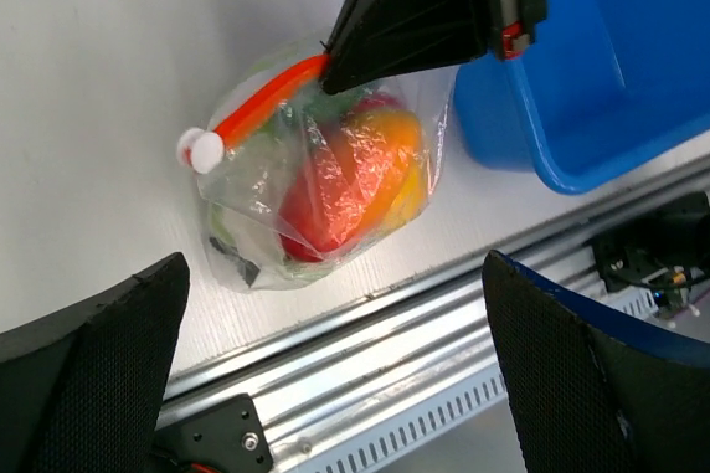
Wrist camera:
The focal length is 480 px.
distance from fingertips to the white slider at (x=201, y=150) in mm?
77
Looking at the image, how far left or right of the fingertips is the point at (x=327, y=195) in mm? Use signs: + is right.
-3
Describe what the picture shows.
A clear plastic bag with an orange-red strip and a white end piece holds colorful red, orange, yellow and green contents on a pale surface, with a blue bin, metal rails and black gripper parts around it.
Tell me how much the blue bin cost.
I can't tell the bin's price from the photo.
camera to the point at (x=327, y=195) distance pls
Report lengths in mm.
256
